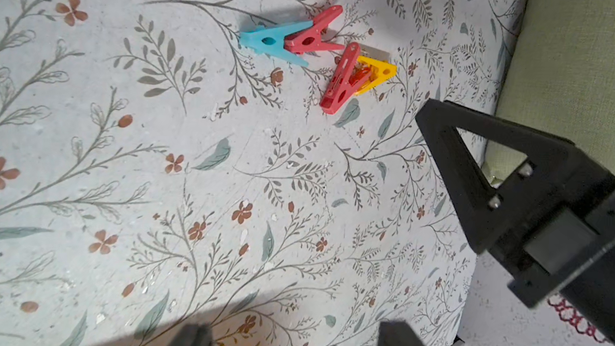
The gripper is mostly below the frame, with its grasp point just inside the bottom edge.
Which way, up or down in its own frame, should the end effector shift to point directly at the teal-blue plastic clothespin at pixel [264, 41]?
Move the gripper up.
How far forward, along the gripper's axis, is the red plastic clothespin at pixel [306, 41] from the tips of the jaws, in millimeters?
202 mm or so.
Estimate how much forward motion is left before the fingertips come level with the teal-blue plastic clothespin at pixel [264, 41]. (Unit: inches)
7.1 in more.
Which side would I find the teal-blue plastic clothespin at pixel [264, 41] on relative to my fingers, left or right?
Left for the teal-blue plastic clothespin at pixel [264, 41].
